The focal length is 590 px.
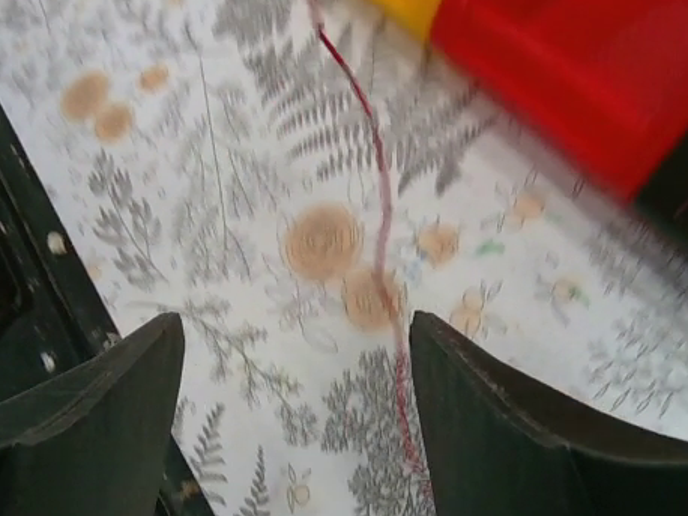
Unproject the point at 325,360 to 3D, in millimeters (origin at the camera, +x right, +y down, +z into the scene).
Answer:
(-9, 47, 270)

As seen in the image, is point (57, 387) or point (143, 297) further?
point (143, 297)

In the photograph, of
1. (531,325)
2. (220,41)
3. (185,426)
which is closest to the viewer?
(531,325)

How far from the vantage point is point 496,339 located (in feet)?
0.83

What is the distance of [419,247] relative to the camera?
278 mm

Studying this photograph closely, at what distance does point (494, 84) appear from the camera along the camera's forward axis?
0.26 meters

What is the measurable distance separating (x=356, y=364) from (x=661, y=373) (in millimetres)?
120

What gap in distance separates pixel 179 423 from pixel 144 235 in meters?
0.11

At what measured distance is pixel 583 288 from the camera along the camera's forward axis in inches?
9.88

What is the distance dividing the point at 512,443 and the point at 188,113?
1.035 ft

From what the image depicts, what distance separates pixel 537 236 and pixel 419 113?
0.291 ft

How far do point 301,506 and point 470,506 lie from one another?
6.53 inches

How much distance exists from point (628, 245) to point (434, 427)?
0.539ft

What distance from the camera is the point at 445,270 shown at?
10.64 inches

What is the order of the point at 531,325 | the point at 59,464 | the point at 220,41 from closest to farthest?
1. the point at 59,464
2. the point at 531,325
3. the point at 220,41

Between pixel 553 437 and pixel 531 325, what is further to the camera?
pixel 531 325

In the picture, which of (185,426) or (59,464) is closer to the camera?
(59,464)

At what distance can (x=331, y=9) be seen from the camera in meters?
0.35

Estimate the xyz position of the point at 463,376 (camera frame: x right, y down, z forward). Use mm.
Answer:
(21, 21, 105)

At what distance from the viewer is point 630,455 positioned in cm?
6.6

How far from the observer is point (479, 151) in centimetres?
28.7

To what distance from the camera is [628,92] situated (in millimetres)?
274

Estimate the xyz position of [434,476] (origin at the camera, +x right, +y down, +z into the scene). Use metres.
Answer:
(0.019, 0.046, 0.127)
